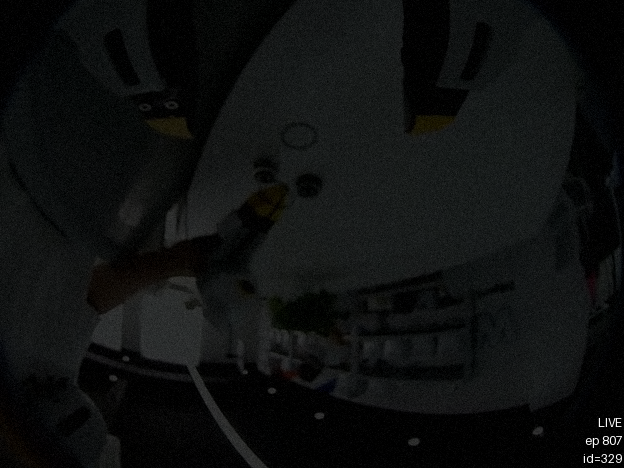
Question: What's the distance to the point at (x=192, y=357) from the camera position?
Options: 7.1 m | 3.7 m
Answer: 3.7 m

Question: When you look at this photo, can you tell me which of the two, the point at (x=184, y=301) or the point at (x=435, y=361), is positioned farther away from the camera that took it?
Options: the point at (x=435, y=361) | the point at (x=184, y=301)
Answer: the point at (x=184, y=301)

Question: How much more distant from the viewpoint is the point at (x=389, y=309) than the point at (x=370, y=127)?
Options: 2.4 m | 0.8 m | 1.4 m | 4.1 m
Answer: 2.4 m

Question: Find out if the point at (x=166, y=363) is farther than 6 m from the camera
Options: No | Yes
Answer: No

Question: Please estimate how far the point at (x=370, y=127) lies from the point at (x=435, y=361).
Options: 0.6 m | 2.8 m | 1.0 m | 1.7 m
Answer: 2.8 m

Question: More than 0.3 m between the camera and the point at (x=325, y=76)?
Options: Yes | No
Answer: No

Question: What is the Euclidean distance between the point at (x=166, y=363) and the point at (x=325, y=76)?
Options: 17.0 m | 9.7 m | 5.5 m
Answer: 5.5 m

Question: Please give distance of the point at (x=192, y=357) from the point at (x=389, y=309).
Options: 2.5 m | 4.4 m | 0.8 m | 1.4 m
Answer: 4.4 m

